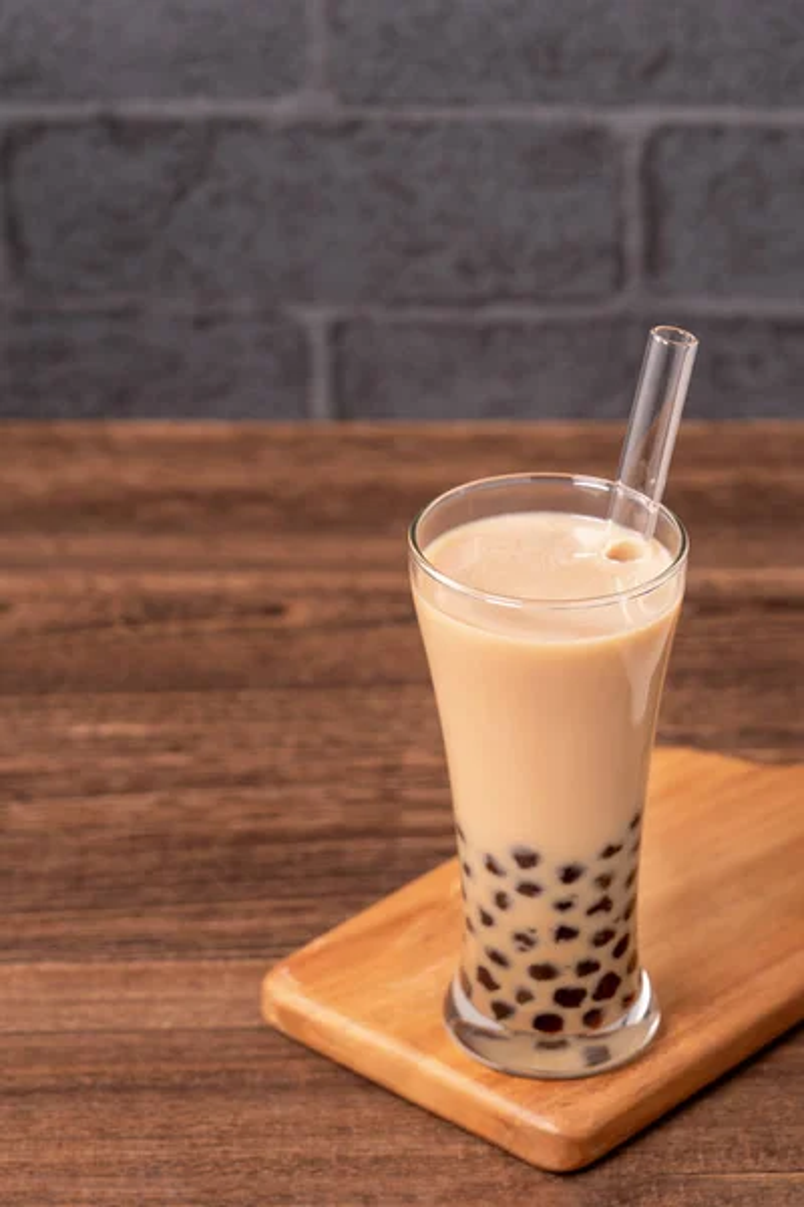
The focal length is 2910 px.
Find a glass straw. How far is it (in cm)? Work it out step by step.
Pixel: (654, 427)
Edge pixels: (632, 528), (676, 328)
Span in the image = sqrt((676 - 632)^2 + (528 - 328)^2) = 205 px
Actual span ≈ 5.7 cm
Distance from the camera = focal length * actual span / span in the image = 2910 * 5.7 / 205 = 80.9 cm
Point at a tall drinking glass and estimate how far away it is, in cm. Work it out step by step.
Pixel: (549, 777)
Edge pixels: (537, 475), (555, 1073)
Span in the image = sqrt((555 - 537)^2 + (1073 - 475)^2) = 598 px
Actual span ≈ 16.9 cm
Distance from the camera = focal length * actual span / span in the image = 2910 * 16.9 / 598 = 82.2 cm
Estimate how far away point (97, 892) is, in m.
0.919
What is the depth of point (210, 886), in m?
0.919
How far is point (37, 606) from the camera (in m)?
1.121
